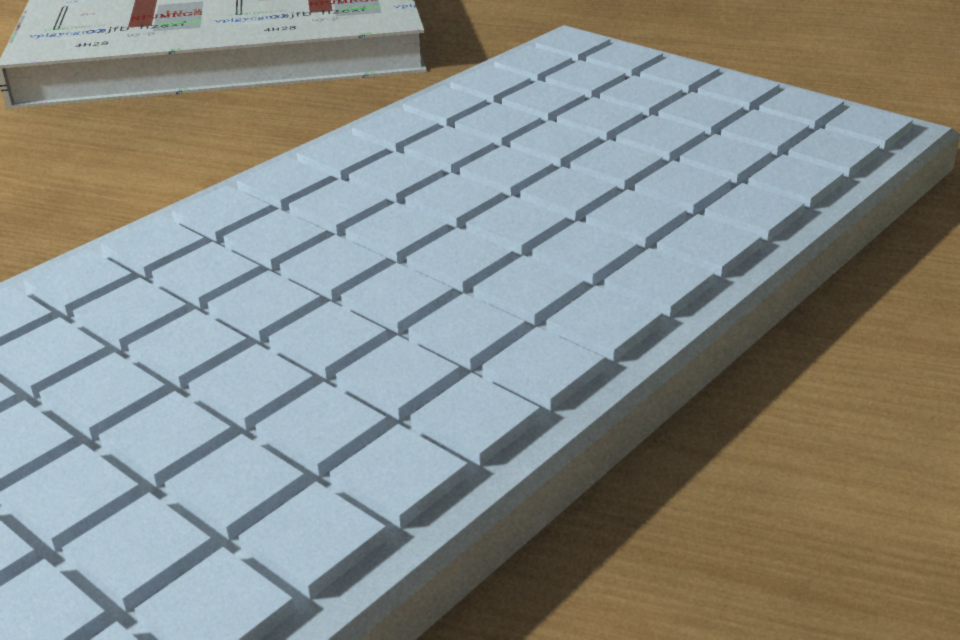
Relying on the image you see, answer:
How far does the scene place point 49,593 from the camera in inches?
6.64

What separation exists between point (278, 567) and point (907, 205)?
18.8 cm

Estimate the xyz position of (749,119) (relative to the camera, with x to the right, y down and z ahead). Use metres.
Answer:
(0.069, -0.052, 0.297)

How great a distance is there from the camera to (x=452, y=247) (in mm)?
248

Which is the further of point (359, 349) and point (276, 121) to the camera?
point (276, 121)

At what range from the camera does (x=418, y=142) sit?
0.956ft

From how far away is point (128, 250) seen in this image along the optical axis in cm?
25.1

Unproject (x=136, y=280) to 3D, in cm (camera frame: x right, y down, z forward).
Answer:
(-7.2, -0.8, 24.0)

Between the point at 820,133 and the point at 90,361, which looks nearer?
the point at 90,361

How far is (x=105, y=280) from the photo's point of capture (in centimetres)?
24.1

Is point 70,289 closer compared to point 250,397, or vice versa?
point 250,397

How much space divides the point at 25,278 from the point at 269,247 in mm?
51

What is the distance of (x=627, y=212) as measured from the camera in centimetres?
25.8

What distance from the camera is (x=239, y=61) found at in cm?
36.4

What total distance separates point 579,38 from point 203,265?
15.5cm

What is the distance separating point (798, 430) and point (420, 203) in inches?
3.90

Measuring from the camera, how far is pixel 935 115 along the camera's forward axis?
0.336 meters
